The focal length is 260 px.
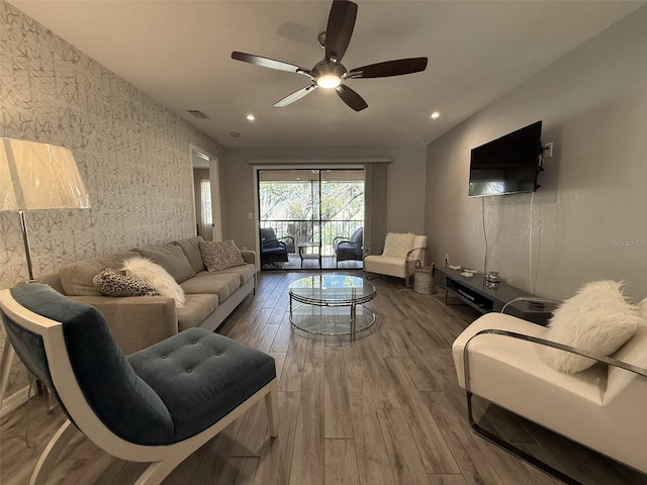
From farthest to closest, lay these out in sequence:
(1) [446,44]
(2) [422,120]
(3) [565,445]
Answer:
(2) [422,120], (1) [446,44], (3) [565,445]

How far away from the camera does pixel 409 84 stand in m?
2.60

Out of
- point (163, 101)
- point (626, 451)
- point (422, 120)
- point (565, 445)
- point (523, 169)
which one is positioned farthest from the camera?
point (422, 120)

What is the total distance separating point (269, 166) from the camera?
5086mm

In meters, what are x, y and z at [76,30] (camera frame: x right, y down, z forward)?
(-1.71, -1.46, 1.83)

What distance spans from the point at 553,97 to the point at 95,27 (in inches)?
140

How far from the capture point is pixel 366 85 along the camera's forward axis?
262cm

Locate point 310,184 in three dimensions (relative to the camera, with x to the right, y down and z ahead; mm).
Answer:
(-263, -1212, 5520)

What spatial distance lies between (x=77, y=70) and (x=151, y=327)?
2.04 m

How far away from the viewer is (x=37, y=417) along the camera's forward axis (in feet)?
5.13

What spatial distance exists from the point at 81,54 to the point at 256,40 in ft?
4.56

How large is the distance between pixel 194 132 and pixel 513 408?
4.57m

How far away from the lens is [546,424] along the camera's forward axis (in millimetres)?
1254

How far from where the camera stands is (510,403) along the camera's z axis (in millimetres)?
1358

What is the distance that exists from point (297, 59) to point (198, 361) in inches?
91.3

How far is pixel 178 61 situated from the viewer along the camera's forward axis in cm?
219

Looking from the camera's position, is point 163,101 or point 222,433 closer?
point 222,433

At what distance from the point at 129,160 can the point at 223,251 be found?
1431 millimetres

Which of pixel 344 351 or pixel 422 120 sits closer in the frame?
pixel 344 351

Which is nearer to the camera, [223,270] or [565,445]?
[565,445]

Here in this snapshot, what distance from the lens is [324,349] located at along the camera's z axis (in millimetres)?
2318

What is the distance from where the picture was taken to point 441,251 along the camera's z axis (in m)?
4.47

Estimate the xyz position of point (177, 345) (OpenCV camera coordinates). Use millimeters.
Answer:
(-808, 568, 1465)
